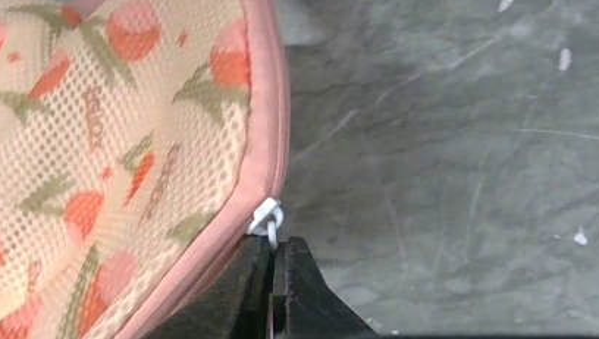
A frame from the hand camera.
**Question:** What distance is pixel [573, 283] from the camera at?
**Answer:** Approx. 235 mm

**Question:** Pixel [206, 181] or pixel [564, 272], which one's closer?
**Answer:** Pixel [206, 181]

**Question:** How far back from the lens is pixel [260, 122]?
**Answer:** Approx. 145 mm

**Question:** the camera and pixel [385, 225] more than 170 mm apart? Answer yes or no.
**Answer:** Yes

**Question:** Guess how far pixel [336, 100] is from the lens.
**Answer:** Approx. 269 mm

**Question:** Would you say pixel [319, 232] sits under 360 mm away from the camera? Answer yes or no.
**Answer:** Yes

